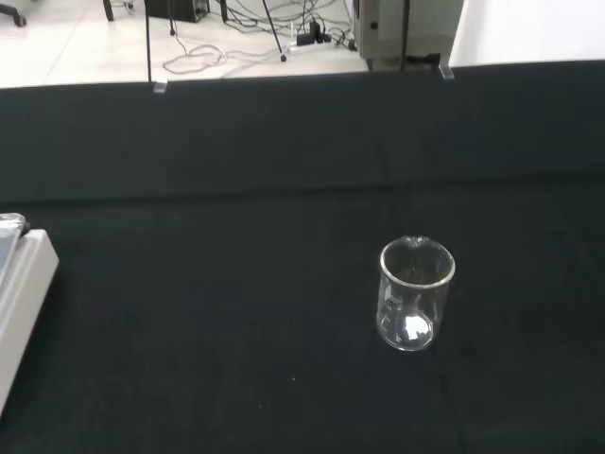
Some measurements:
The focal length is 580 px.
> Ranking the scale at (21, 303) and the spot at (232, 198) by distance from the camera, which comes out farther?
spot at (232, 198)
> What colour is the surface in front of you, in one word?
Black
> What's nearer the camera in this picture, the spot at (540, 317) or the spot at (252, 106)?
spot at (540, 317)
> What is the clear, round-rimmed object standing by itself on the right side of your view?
It is an empty glass beaker.
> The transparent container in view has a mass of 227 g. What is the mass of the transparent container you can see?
The transparent container has a mass of 227 g.
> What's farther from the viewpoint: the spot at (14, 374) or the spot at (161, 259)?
spot at (161, 259)
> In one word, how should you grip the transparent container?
Gently
